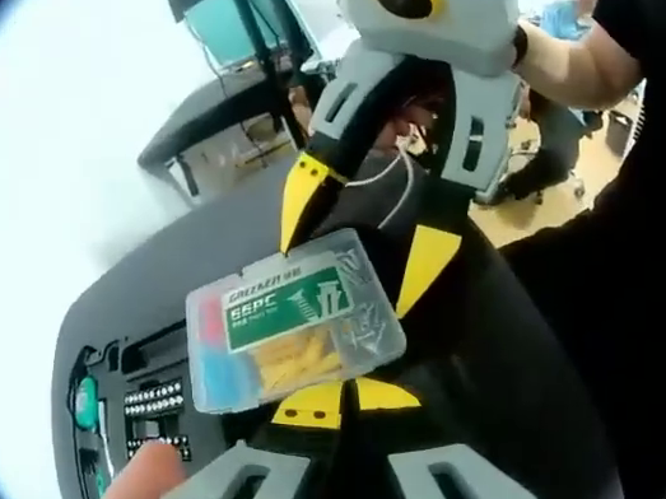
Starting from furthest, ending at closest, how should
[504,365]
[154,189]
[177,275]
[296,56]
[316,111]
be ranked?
[154,189], [296,56], [177,275], [316,111], [504,365]

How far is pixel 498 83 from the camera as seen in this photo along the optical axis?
8.6cm

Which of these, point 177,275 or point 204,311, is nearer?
point 204,311

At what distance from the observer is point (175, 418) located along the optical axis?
5.14 inches

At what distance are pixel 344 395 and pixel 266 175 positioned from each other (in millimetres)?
269

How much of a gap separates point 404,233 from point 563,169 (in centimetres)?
90.7

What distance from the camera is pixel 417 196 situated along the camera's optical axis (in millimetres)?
197

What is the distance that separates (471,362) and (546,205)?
4.262ft

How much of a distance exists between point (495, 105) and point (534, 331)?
113 millimetres

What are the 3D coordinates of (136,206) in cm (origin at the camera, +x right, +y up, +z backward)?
(-69.3, 15.6, -75.4)

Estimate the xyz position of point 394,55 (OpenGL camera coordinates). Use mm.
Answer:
(28, 97, -106)

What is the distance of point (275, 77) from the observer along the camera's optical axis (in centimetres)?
62.8

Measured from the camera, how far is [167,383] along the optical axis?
0.485 ft

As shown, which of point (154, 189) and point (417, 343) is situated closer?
point (417, 343)

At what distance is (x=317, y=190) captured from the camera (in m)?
0.135

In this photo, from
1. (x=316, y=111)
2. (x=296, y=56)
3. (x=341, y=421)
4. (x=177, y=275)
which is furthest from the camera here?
(x=296, y=56)

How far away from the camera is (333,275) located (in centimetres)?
13.3

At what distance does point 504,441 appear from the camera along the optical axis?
79 mm

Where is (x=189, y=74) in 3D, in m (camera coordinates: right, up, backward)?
(-0.998, 1.195, -1.349)

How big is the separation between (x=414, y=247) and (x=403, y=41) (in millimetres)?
96

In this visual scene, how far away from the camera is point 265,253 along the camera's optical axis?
0.669ft

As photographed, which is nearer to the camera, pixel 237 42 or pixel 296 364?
pixel 296 364

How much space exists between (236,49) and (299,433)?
877 mm
